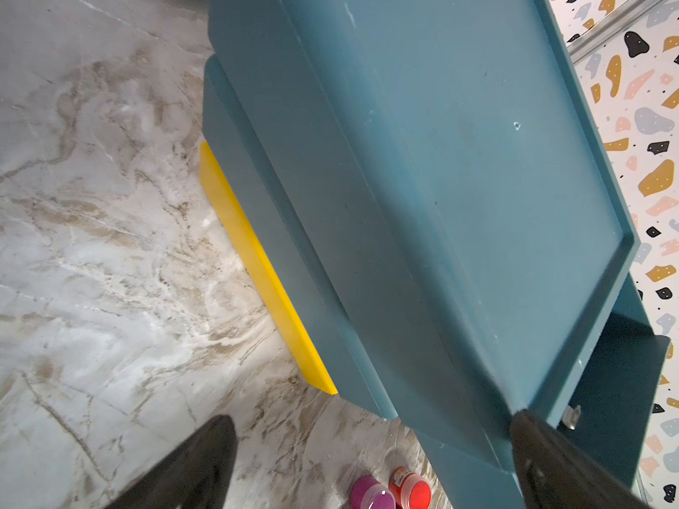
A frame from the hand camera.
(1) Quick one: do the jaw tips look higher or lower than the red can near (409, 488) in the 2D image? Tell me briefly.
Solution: In the 2D image, the jaw tips appear higher than the red can near (409, 488).
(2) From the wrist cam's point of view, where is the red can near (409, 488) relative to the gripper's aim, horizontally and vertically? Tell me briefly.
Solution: Roughly 3.7 cm to the right and 23.0 cm down.
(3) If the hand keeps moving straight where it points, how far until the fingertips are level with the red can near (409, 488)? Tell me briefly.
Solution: 9.8 cm along the approach axis.
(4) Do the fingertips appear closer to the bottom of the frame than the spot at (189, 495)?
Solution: No.
